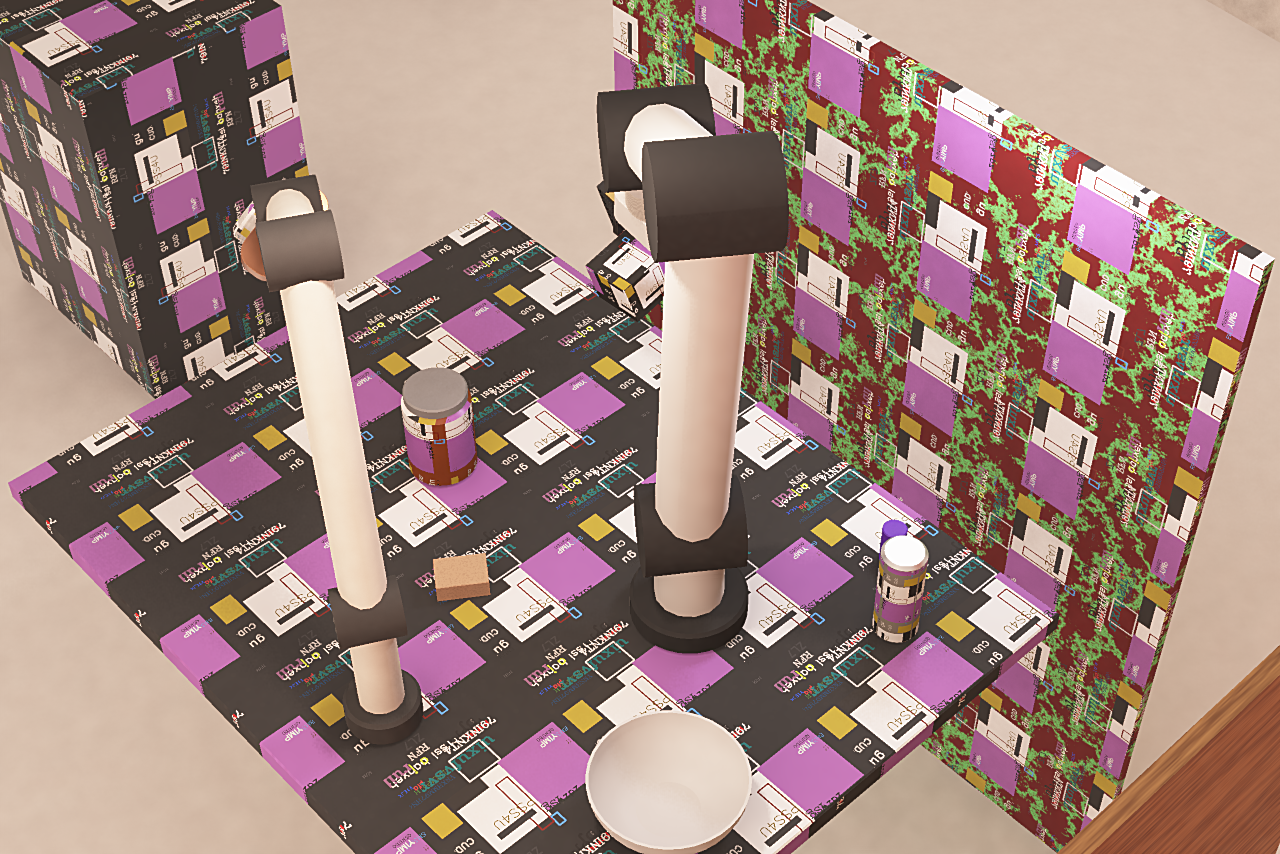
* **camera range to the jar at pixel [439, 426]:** 2.35 m
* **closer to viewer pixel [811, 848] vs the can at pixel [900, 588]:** The can at pixel [900, 588]
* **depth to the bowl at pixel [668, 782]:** 2.11 m
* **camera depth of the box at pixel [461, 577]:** 2.29 m
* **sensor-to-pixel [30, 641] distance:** 3.34 m
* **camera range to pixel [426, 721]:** 2.18 m
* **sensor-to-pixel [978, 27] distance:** 4.62 m
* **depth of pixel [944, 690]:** 2.20 m
